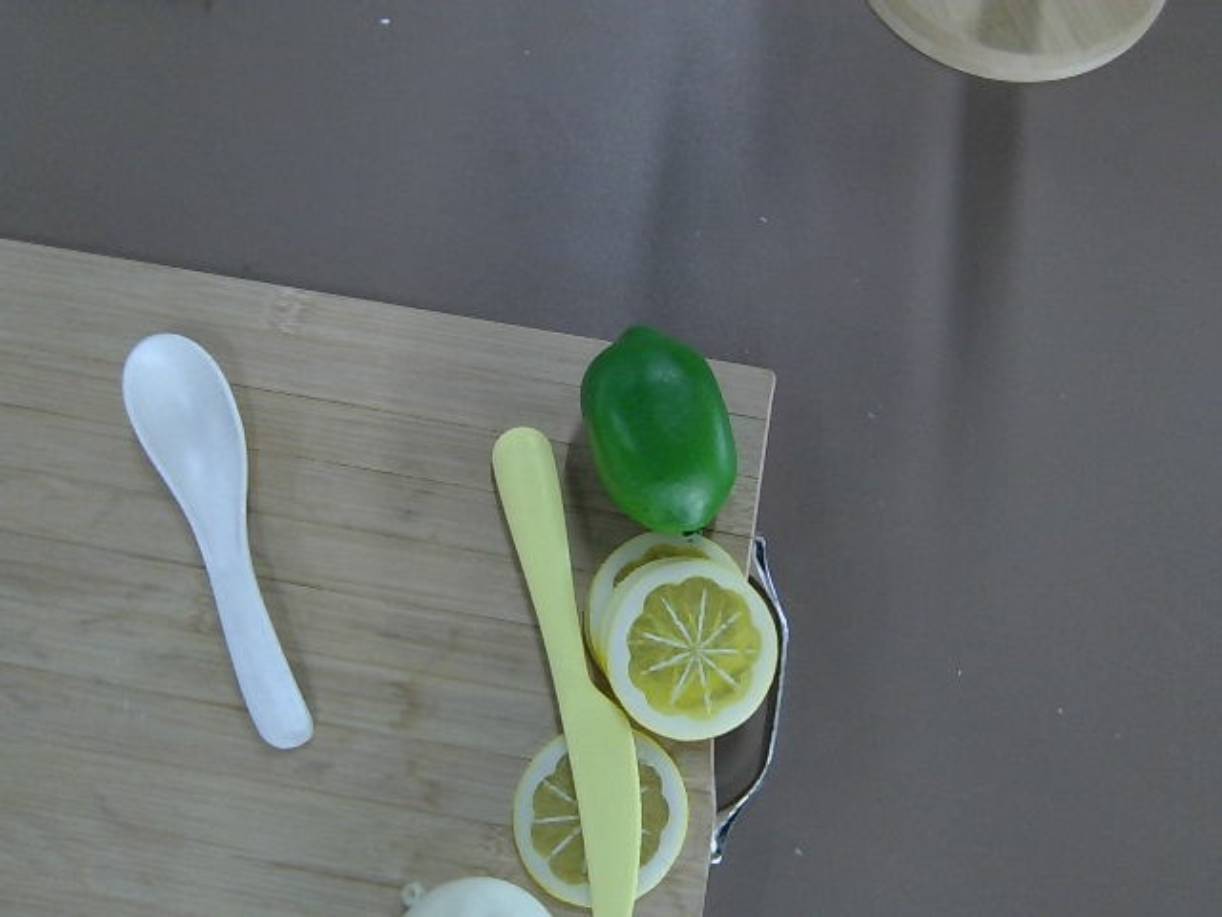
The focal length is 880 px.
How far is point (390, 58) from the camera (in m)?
0.372
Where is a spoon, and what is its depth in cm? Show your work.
Position in the image: (180, 402)
Edge pixels: (153, 337), (312, 730)
Size in the image = √((312 - 153)² + (730 - 337)²) = 424 px
Physical size ≈ 14.9 cm
Distance from the camera = focal length × physical size / size in the image = 880 × 14.9 / 424 = 30.9 cm
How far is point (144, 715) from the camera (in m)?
0.307
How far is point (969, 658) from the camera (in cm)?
33.0
